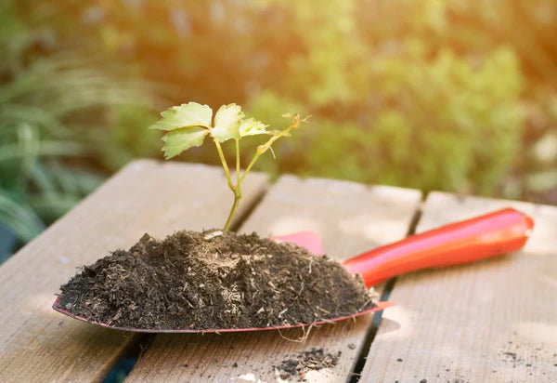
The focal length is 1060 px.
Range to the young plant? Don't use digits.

Five hundred thirty-six millimetres

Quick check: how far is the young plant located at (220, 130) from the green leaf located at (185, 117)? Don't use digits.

Nineteen millimetres

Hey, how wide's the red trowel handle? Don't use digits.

Twenty-three millimetres

